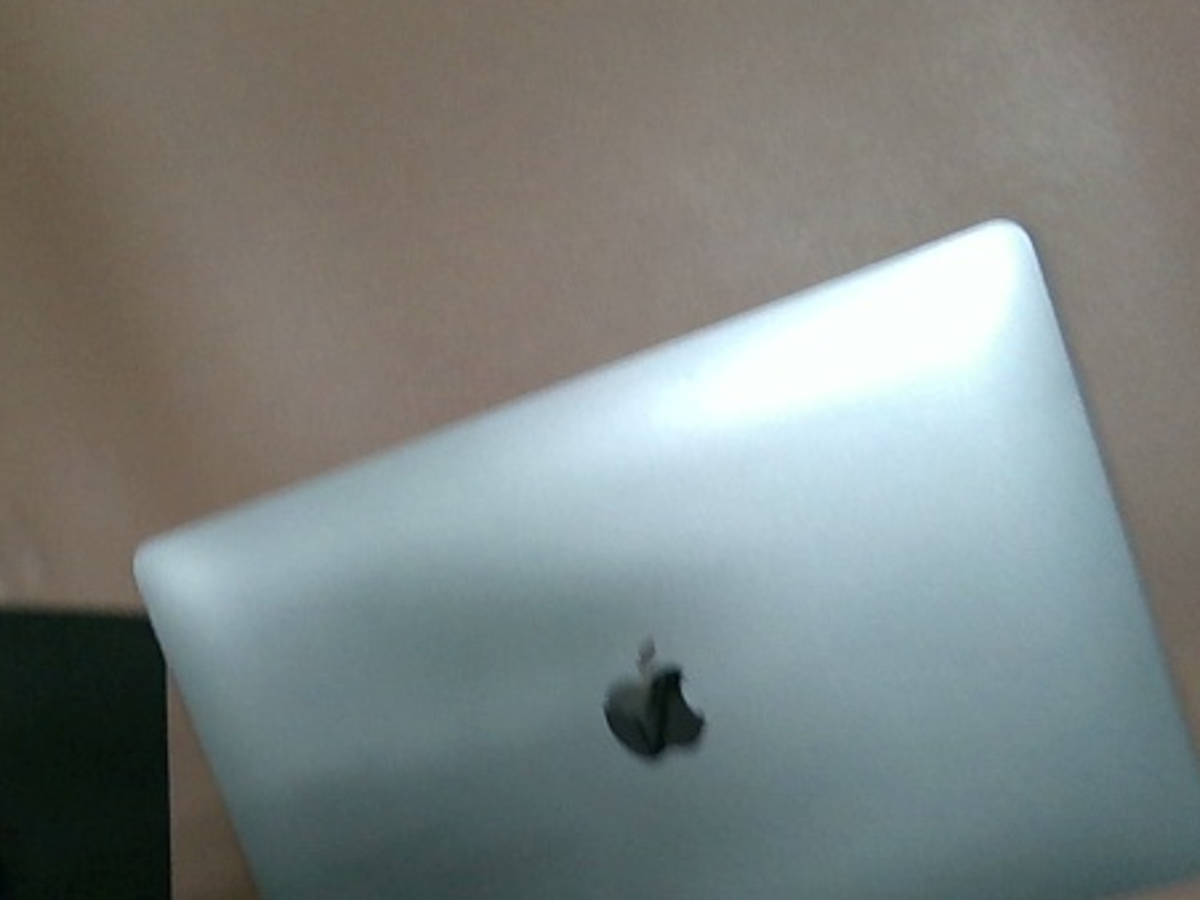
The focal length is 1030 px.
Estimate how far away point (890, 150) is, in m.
0.31
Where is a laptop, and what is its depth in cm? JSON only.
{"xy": [751, 640], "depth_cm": 32.9}
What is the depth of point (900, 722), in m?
0.33
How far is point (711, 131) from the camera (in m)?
0.32
